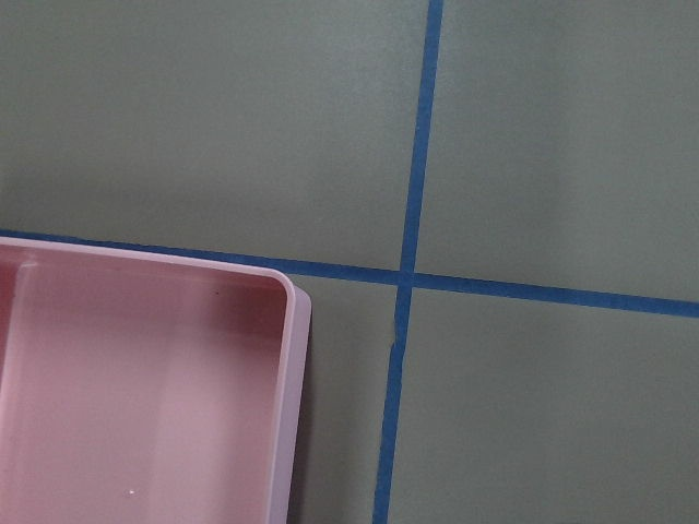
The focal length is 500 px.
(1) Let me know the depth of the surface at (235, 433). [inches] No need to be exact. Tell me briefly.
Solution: The camera sees the surface at (235, 433) at a depth of 14 in.
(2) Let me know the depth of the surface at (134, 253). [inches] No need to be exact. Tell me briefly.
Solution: The camera sees the surface at (134, 253) at a depth of 10 in.
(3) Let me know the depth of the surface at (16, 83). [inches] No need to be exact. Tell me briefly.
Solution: The camera sees the surface at (16, 83) at a depth of 15 in.
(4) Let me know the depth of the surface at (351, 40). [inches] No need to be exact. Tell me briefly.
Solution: The camera sees the surface at (351, 40) at a depth of 14 in.
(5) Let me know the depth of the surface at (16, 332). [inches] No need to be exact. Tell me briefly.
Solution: The camera sees the surface at (16, 332) at a depth of 15 in.
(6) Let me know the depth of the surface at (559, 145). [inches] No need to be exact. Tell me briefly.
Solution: The camera sees the surface at (559, 145) at a depth of 14 in.
